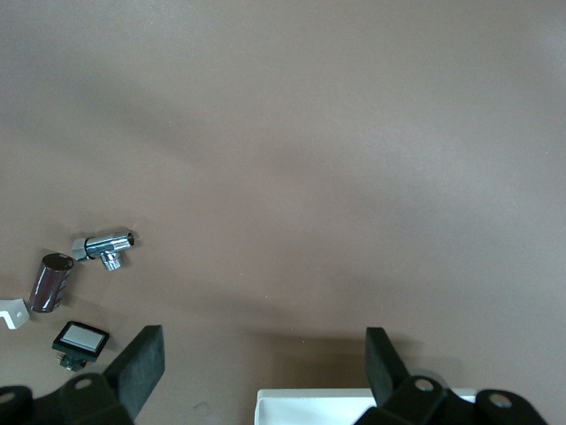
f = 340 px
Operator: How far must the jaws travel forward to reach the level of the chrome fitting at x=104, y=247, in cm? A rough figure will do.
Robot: 19
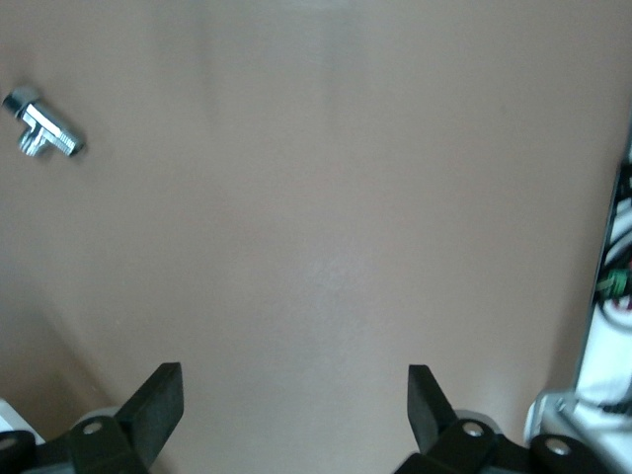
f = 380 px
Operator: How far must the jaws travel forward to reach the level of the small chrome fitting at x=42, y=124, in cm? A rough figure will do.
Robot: 15
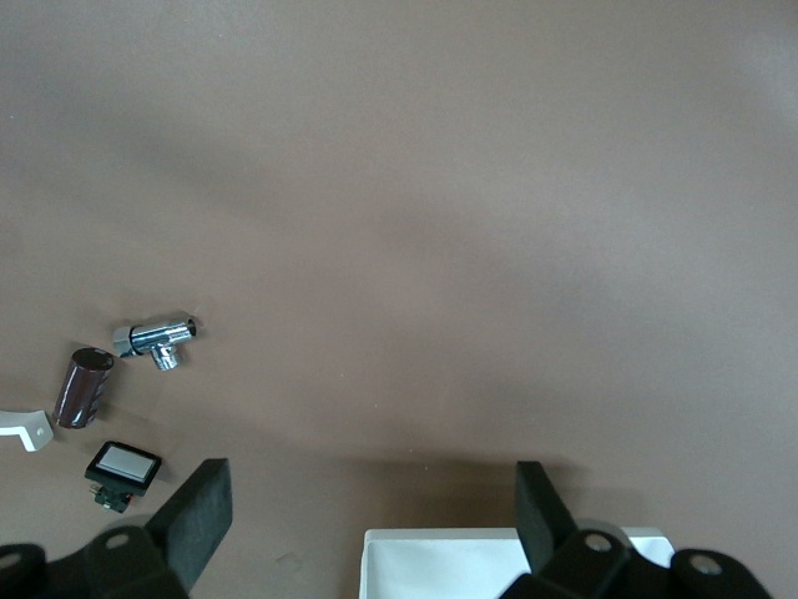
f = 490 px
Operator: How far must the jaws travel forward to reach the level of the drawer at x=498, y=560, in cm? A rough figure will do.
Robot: 21
